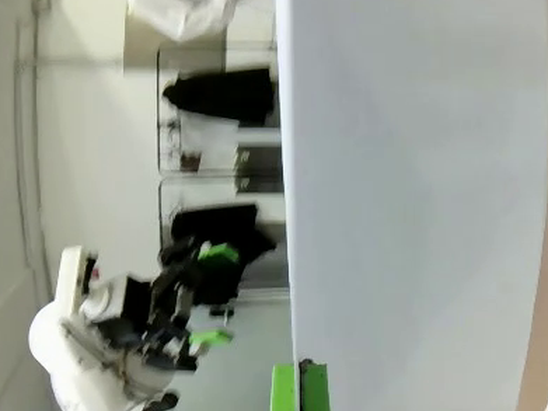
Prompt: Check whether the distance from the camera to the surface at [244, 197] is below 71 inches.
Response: no

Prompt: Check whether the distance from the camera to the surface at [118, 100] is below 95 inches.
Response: no

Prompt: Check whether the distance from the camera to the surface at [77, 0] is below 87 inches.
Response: no

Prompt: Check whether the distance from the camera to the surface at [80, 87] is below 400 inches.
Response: yes

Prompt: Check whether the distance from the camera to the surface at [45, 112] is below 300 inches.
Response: yes

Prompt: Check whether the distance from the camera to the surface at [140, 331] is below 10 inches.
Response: no

